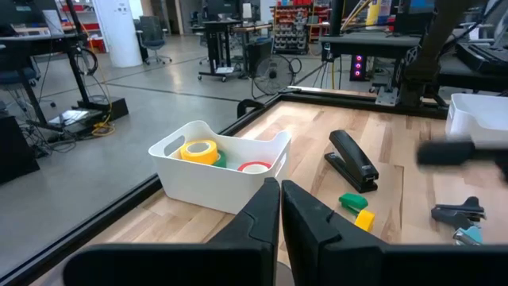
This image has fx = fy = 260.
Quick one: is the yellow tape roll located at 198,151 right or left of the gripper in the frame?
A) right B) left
B) left

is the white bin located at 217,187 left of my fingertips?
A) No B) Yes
B) Yes

